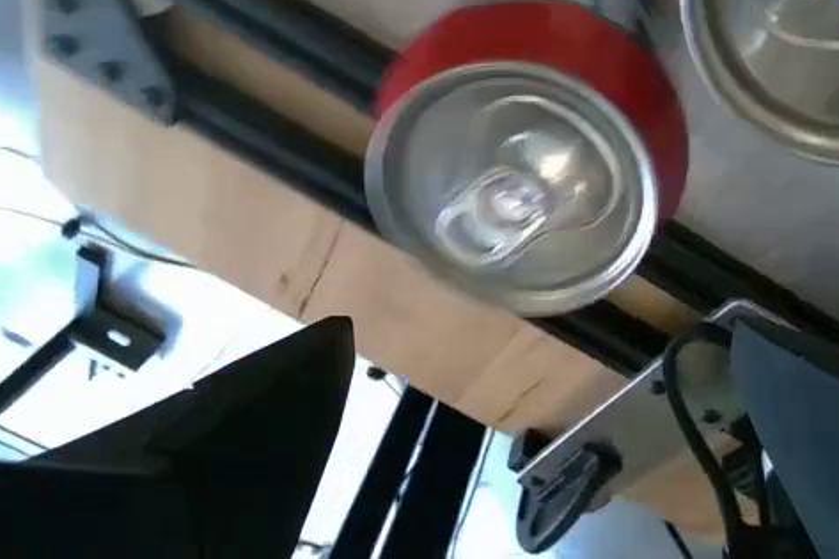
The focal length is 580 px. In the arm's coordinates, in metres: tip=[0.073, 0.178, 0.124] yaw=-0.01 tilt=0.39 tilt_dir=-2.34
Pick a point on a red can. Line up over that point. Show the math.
Red can: pixel (531, 169)
Going straight down, the gripper lands at: (567, 293)
Error right in the picture ≈ -0.008 m
Error up in the picture ≈ 0.027 m
Picture right, in the arm's axes = (cos(yaw), sin(yaw)) = (cos(-0.01), sin(-0.01)) = (1.000, -0.010)
Picture up, in the arm's axes = (-sin(yaw), cos(yaw)) = (0.010, 1.000)
Move = error right * picture right + error up * picture up = -0.008 * (1.000, -0.010) + 0.027 * (0.010, 1.000) = (-0.008, 0.027) m
Goal = tip + move = (0.073, 0.178) + (-0.008, 0.027) = (0.065, 0.205) m
Length of the move = sqrt((-0.008)^2 + 0.027^2) = 0.028 m
Lined up to begin with (within 0.02 m)? 0.028 >= 0.02, so no
